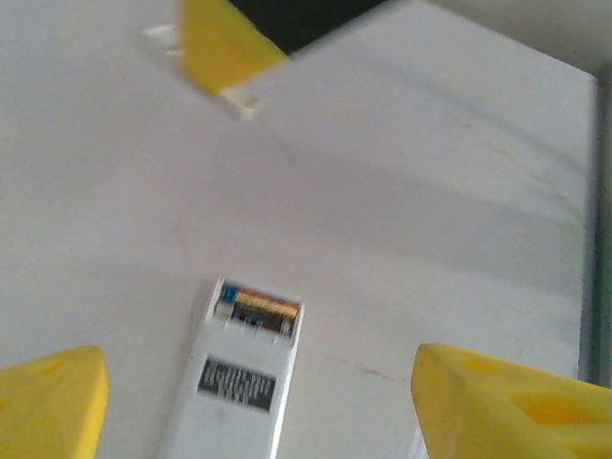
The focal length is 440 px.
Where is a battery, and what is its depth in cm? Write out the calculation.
Location: (225, 423)
Endpoints: (185, 374), (286, 400)
Size in pixels = sqrt((286 - 185)^2 + (400 - 374)^2) = 104 px
True size: about 5.3 cm
Depth = focal length * true size / size in pixels = 440 * 5.3 / 104 = 22.4 cm
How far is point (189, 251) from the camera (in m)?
0.28
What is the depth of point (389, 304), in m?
0.28
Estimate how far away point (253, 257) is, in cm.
28.2
